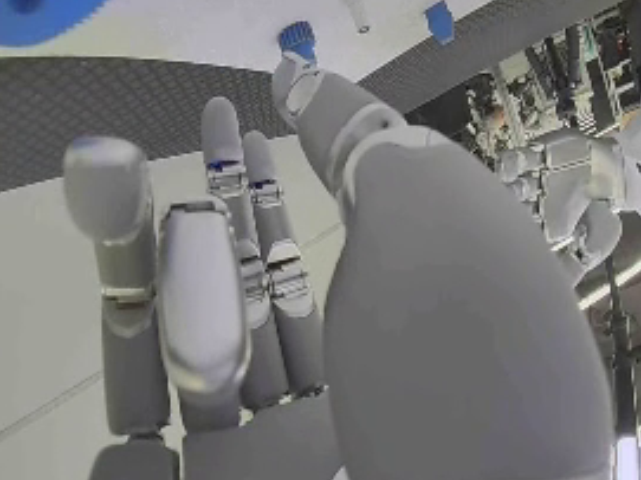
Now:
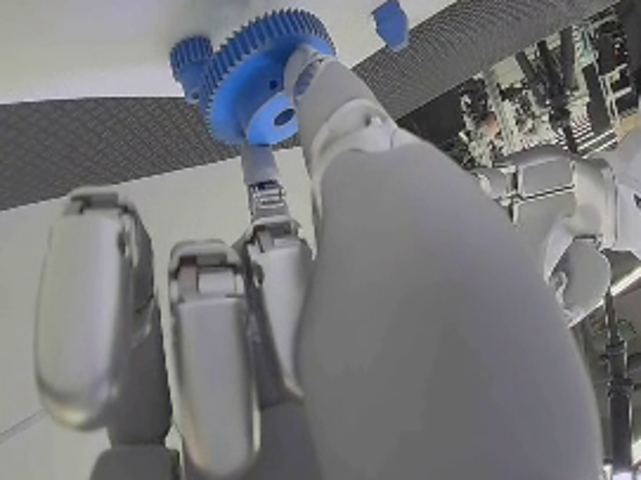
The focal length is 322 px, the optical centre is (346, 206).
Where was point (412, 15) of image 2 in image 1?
[456, 13]
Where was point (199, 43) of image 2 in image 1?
[303, 28]
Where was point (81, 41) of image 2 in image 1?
[219, 14]
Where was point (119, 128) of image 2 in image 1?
[204, 99]
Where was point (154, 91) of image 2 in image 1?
[249, 65]
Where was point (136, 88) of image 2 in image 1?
[236, 62]
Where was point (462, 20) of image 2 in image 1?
[487, 19]
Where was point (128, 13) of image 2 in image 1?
out of view
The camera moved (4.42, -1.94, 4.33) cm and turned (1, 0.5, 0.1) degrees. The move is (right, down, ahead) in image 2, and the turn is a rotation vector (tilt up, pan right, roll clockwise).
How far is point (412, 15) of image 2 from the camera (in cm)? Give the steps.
In image 1: (456, 13)
Lens distortion: too large to triangulate
Depth ≈ 22.5 cm
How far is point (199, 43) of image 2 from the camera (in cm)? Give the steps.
In image 1: (303, 28)
Lens distortion: too large to triangulate
Depth ≈ 14.0 cm
